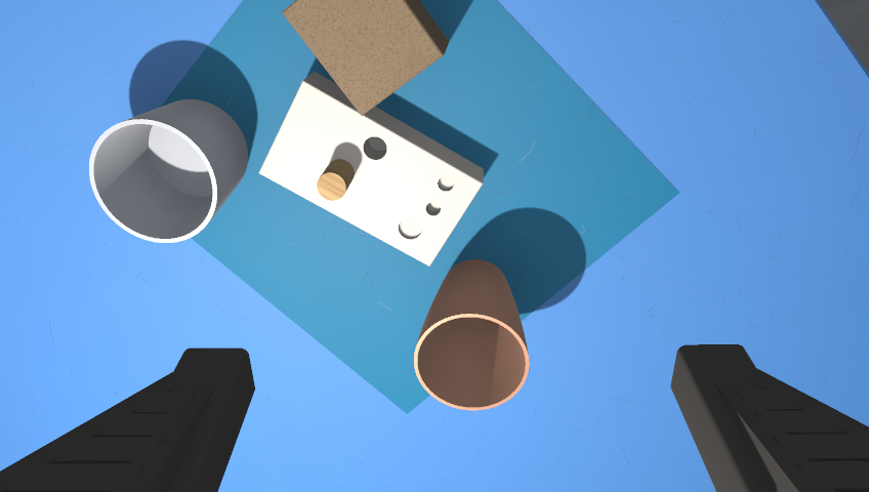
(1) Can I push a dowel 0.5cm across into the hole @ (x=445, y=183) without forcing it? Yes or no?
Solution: Yes.
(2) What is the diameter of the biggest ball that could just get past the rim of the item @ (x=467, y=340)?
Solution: Approximately 6.2cm.
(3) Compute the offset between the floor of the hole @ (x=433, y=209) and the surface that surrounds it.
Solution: Approximately 0.7cm.
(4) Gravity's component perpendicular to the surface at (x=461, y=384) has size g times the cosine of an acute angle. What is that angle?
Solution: Approximately 85°.
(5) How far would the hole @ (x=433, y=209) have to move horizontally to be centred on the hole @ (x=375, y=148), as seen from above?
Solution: Approximately 5.1cm.
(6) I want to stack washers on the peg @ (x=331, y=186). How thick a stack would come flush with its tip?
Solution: Approximately 2.6cm.
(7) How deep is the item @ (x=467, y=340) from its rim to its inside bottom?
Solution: Approximately 8.4cm.
